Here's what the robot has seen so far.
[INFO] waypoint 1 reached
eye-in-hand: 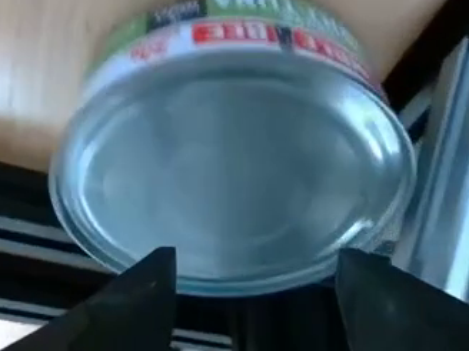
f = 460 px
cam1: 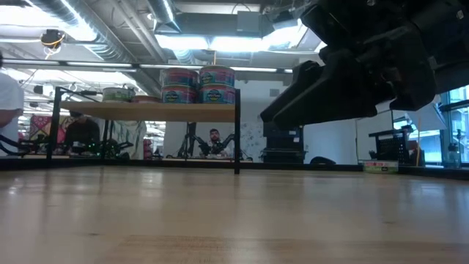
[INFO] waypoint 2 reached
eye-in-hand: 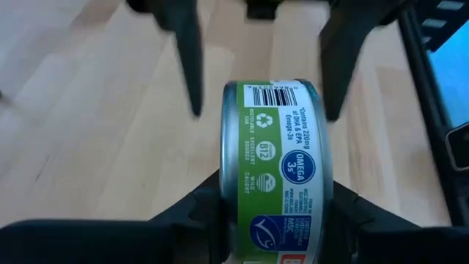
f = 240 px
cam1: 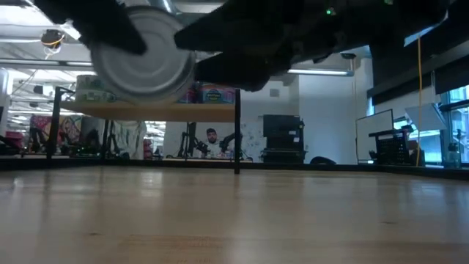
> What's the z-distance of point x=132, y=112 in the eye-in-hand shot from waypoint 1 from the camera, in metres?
0.103 m
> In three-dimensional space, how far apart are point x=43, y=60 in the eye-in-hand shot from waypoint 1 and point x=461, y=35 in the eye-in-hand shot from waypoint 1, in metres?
0.114 m
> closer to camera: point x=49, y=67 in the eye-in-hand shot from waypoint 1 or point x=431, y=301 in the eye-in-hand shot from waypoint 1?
point x=431, y=301 in the eye-in-hand shot from waypoint 1
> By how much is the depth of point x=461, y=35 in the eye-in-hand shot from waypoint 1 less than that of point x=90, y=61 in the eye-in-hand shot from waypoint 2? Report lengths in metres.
0.168 m
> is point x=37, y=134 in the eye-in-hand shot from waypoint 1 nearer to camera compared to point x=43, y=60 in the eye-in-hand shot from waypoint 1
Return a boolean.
false
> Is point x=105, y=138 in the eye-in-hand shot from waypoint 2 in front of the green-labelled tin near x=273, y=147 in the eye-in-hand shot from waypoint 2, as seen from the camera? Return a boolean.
false
